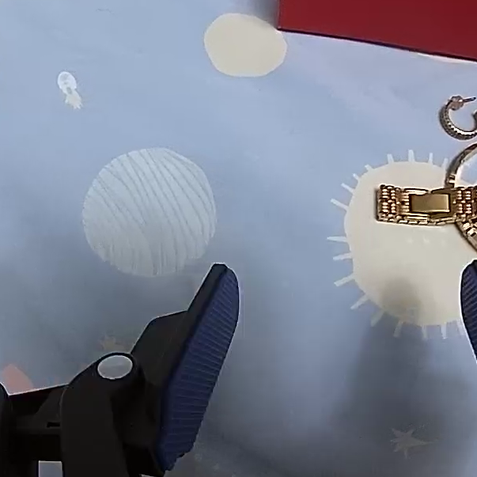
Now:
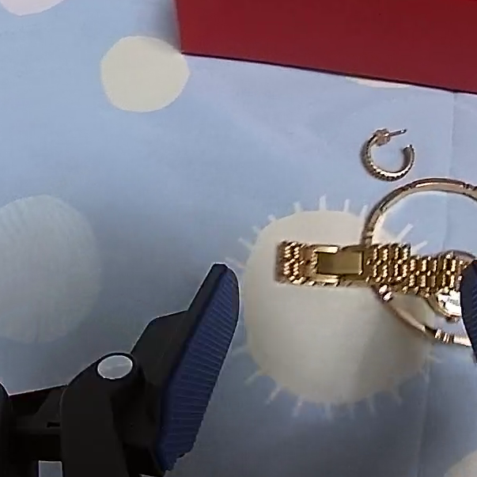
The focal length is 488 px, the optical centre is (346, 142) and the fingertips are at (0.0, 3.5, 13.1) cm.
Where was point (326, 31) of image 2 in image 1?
[410, 11]
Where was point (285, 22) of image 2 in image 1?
[376, 2]
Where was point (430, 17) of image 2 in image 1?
out of view
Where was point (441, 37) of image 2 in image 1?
out of view
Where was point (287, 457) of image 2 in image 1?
[386, 376]
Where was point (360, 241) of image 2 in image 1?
[444, 185]
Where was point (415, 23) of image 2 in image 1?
out of view
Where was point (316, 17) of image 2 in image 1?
out of view
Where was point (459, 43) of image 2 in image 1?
out of view
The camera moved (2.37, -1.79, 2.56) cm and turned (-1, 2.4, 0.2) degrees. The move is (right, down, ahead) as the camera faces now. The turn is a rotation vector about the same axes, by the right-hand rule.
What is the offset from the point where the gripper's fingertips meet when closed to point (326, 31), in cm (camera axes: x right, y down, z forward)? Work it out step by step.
Match in image 1: (410, 11)
Lens distortion: small
Without the rotation = (410, 11) rotated by (1, -2.4, -0.2) degrees = (389, 2)
Parallax in x = 389 - 326 = 63 px
Pixels from centre = 389 - 346 = 43 px
Depth = (focal length * move right - pixels from centre * move ahead) / parallax = (488 * 2.37 - 43 * 2.56) / 63 = (1156.56 - 110.08) / 63 = 1046.48 / 63 = 16.6 cm
Right of the camera = (x - centre x) * depth / focal length = (326 - 346) * 16.6 / 488 = -0.7 cm
Down from the camera = (y - centre y) * depth / focal length = (31 - 142) * 16.6 / 488 = -3.8 cm
From the fingertips = (right, down, depth) - fingertips = (-0.7, -3.8, 16.6) - (0.0, 3.5, 13.1) = (-0.7, -7.3, 3.5) cm
Between the fingers? no
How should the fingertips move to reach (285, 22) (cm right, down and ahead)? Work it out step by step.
Match in image 1: (376, 2)
Lens distortion: small
Without the rotation = (376, 2) rotated by (1, -2.4, -0.2) degrees = (355, -7)
Parallax in x = 355 - 285 = 70 px
Pixels from centre = 355 - 346 = 9 px
Depth = (focal length * move right - pixels from centre * move ahead) / parallax = (488 * 2.37 - 9 * 2.56) / 70 = (1156.56 - 23.04) / 70 = 1133.52 / 70 = 16.2 cm
Right of the camera = (x - centre x) * depth / focal length = (285 - 346) * 16.2 / 488 = -2.0 cm
Down from the camera = (y - centre y) * depth / focal length = (22 - 142) * 16.2 / 488 = -4.0 cm
From the fingertips = (right, down, depth) - fingertips = (-2.0, -4.0, 16.2) - (0.0, 3.5, 13.1) = (-2.0, -7.5, 3.1) cm
Between the fingers? no
